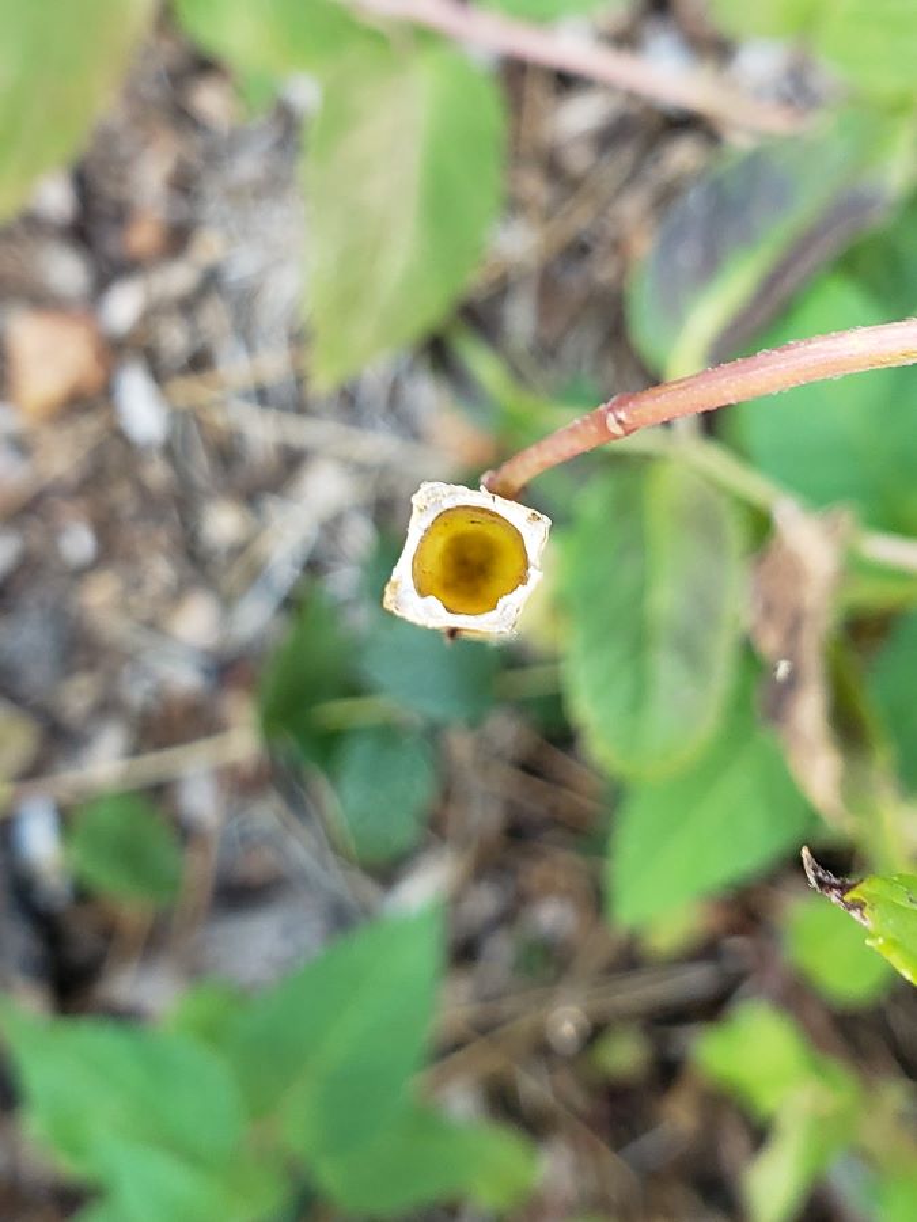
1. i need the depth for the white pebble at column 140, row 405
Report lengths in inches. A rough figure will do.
About 14 inches
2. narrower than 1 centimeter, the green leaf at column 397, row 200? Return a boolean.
False
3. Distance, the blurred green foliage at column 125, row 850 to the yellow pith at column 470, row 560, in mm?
About 187 millimeters
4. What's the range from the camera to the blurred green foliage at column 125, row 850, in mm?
About 354 millimeters
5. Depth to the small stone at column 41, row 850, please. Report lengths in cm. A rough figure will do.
About 36 centimeters
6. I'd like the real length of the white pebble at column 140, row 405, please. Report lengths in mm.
About 15 millimeters
